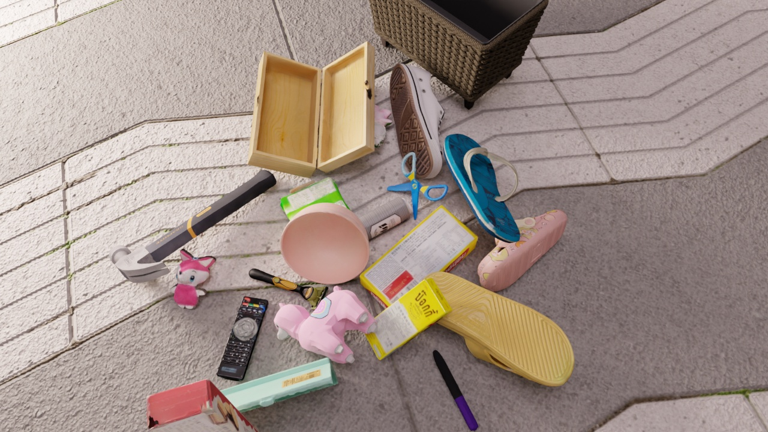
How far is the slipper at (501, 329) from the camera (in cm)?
87.0
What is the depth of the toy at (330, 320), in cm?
87.7
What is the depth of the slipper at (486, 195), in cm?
94.9
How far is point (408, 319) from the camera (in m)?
0.848
